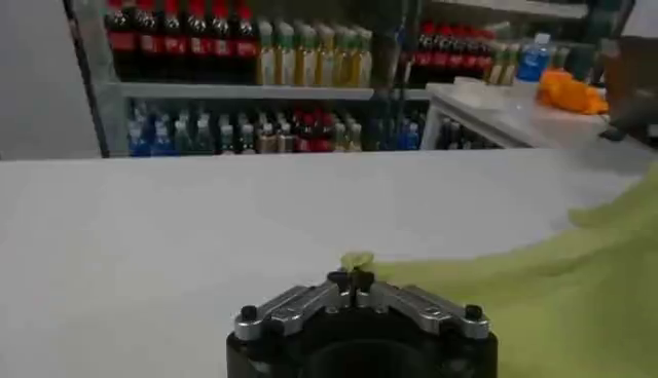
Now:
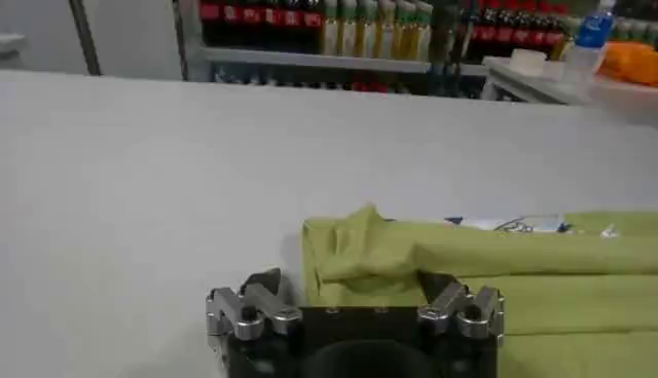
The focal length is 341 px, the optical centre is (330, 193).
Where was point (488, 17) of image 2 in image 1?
[425, 43]
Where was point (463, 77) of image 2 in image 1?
[406, 102]
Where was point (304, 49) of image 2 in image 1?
[239, 80]
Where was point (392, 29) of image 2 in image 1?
[332, 56]
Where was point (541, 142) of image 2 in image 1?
[529, 209]
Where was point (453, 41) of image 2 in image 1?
[396, 67]
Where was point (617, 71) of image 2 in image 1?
[547, 97]
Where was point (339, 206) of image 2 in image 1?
out of view
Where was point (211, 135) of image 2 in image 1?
[147, 263]
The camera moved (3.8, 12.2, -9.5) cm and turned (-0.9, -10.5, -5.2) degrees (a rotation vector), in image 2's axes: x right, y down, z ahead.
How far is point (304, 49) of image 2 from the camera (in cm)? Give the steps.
In image 1: (239, 80)
Lens distortion: small
Without the rotation = (239, 80) rotated by (0.9, 10.5, 5.2) degrees = (314, 72)
Disparity in y = 72 - 49 = 23 px
Pixels from centre = 72 - 193 = -121 px
Depth = (focal length * move down - pixels from centre * move ahead) / disparity = (341 * 12.2 - (-121) * (-9.5)) / 23 = (4160.2 - 1149.5) / 23 = 3010.7 / 23 = 130.9 cm
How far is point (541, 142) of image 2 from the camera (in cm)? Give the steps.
In image 1: (529, 209)
Lens distortion: small
Without the rotation = (529, 209) rotated by (0.9, 10.5, 5.2) degrees = (621, 229)
Disparity in y = 229 - 142 = 87 px
Pixels from centre = 229 - 193 = 36 px
Depth = (focal length * move down - pixels from centre * move ahead) / disparity = (341 * 12.2 - 36 * (-9.5)) / 87 = (4160.2 - (-342)) / 87 = 4502.2 / 87 = 51.7 cm
